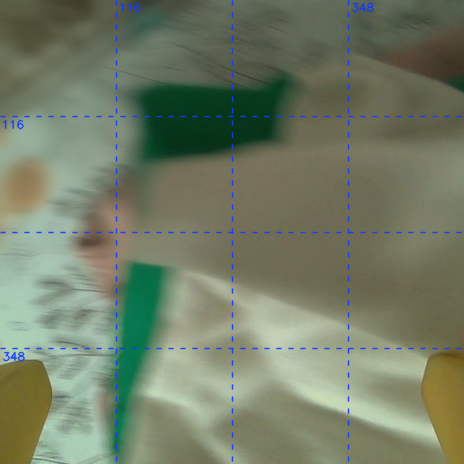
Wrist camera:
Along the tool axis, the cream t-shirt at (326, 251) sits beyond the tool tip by 0.9in.
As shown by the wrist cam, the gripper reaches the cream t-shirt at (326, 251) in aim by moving up.
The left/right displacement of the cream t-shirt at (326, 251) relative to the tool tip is 1.0in to the right.
